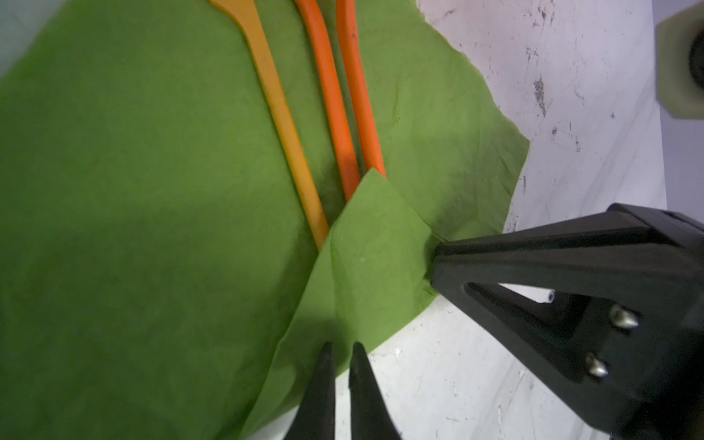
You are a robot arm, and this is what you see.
(1) What depth would a depth sensor at the camera report for the spot at <157, 341>?
A) 6.0in
B) 3.0in
Solution: B
(2) Ranking the spot at <451, 192> and the spot at <202, 193> by distance from the camera, which comes out farther?
A) the spot at <451, 192>
B) the spot at <202, 193>
Solution: A
(3) Along the optical axis, what's the offset from the spot at <68, 306> to the spot at <576, 402>?
A) 1.1in
B) 4.2in
C) 2.2in
D) 0.6in
Solution: A
(4) What distance separates the spot at <211, 183> from the camera?
A) 5.4in
B) 2.0in
C) 8.8in
D) 3.3in
Solution: D
(5) If I drew a straight line from the spot at <68, 306> to the spot at <576, 360>, how long would it be?
A) 3.5in
B) 6.8in
C) 13.0in
Solution: B
